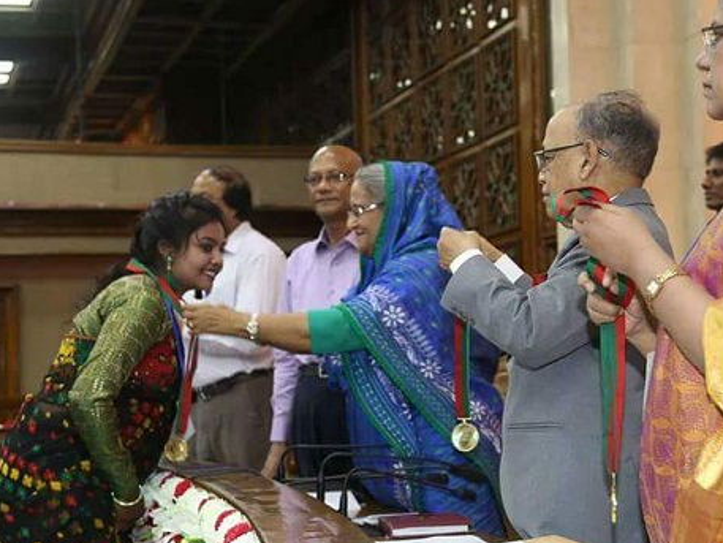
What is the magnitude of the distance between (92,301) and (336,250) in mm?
1146

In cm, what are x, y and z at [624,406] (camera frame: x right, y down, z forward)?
(44, 23, 206)

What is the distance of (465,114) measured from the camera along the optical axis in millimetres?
6983

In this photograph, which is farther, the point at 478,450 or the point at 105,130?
the point at 105,130

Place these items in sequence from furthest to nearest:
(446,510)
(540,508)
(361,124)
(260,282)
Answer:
(361,124) → (260,282) → (446,510) → (540,508)

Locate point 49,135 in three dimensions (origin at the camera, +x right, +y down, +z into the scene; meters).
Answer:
(-2.34, -1.02, 9.49)

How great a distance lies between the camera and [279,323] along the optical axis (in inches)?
112

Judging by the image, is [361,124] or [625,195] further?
[361,124]

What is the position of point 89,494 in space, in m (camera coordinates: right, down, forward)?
(-0.62, 0.51, 2.85)

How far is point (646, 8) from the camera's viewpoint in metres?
5.10

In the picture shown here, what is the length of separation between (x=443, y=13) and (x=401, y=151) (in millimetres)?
1037

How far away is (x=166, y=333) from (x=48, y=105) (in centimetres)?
703

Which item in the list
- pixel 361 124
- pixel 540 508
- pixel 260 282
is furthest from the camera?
pixel 361 124

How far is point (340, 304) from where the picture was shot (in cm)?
279

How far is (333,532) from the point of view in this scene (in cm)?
177

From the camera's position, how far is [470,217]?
7.01 metres

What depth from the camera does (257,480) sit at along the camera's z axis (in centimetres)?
261

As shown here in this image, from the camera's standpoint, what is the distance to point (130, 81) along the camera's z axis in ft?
32.8

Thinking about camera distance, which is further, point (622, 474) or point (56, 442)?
point (56, 442)

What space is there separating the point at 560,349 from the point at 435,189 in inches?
36.6

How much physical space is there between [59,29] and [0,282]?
6.88ft

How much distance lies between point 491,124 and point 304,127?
3187mm

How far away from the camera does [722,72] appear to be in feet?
5.31
